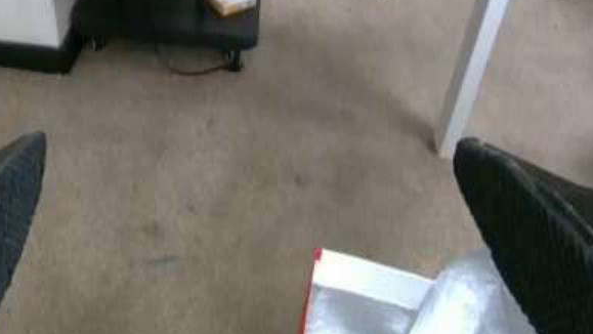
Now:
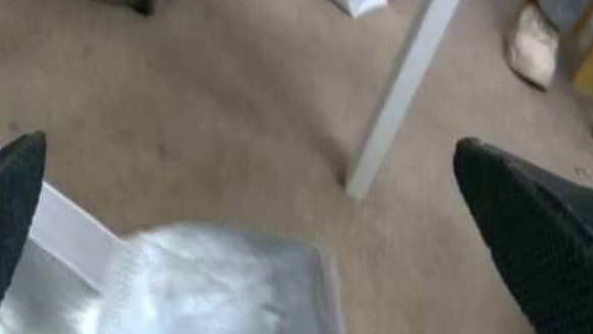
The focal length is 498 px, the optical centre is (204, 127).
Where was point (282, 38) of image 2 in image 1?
[344, 42]
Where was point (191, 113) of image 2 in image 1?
[304, 140]
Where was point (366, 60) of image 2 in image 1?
[414, 31]
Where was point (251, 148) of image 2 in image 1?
[358, 150]
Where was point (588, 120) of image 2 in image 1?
out of view
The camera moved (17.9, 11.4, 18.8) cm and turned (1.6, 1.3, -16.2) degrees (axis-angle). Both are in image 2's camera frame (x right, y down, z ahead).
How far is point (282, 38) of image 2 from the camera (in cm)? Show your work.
In image 1: (344, 42)
Lens distortion: small, but non-square pixels can throw off triangulation
Depth by eye ≈ 103.8 cm
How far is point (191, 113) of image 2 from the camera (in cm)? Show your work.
In image 1: (304, 140)
Lens distortion: small
Without the rotation = (304, 140) rotated by (-1.6, -1.3, 16.2) degrees = (283, 179)
Parallax in x = 283 − 191 = 92 px
Pixels from centre = 283 − 204 = 79 px
Depth = (focal length × move right − pixels from centre × move ahead) / parallax = (498 × 17.9 − 79 × 18.8) / 92 = (8914.2 − 1485.2) / 92 = 7429 / 92 = 80.8 cm
